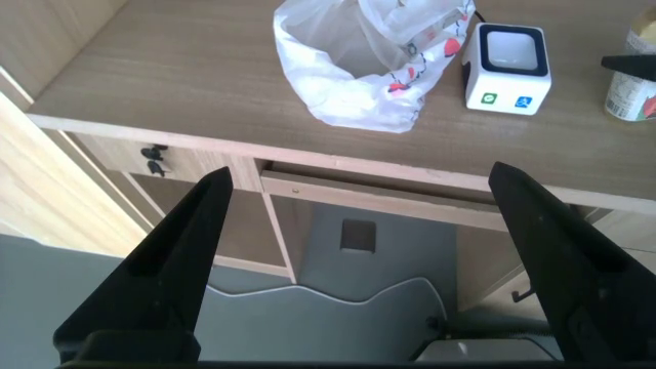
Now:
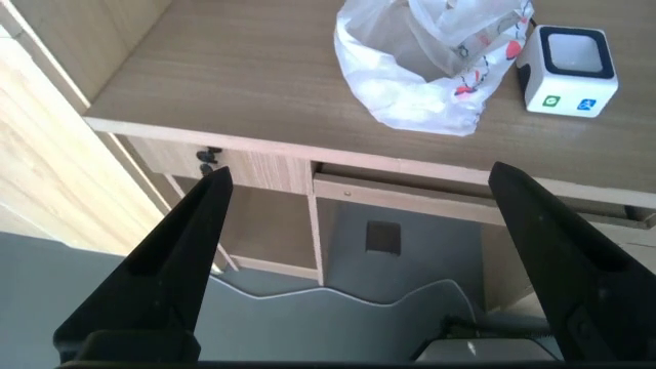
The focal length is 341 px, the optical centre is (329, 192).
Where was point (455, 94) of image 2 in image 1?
[389, 91]
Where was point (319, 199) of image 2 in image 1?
[272, 196]
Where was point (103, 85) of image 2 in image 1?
[48, 82]
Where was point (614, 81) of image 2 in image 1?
[548, 79]
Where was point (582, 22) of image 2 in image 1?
[535, 20]
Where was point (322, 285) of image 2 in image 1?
[295, 283]
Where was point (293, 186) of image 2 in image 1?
[243, 183]
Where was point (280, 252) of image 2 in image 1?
[251, 250]
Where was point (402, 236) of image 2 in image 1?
[376, 234]
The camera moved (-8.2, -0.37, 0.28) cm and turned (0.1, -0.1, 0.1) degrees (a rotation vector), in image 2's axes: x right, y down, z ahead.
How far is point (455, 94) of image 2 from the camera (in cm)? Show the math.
In image 1: (389, 91)
Lens distortion: small
Without the rotation = (389, 91) rotated by (-0.1, 0.1, -0.1) degrees = (389, 92)
Parallax in x = 389 - 455 = -66 px
Pixels from centre = 389 - 329 = 60 px
Depth = (focal length * move right - pixels from centre * move ahead) / parallax = (341 * (-8.2) - 60 * 0.28) / (-66) = (-2796.2 - 16.8) / (-66) = -2813 / (-66) = 42.6 cm
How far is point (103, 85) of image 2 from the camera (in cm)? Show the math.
In image 1: (48, 82)
Lens distortion: small
Without the rotation = (48, 82) rotated by (-0.1, 0.1, -0.1) degrees = (49, 83)
Parallax in x = 49 - 103 = -54 px
Pixels from centre = 49 - 329 = -280 px
Depth = (focal length * move right - pixels from centre * move ahead) / parallax = (341 * (-8.2) - (-280) * 0.28) / (-54) = (-2796.2 - (-78.4)) / (-54) = -2717.8 / (-54) = 50.3 cm
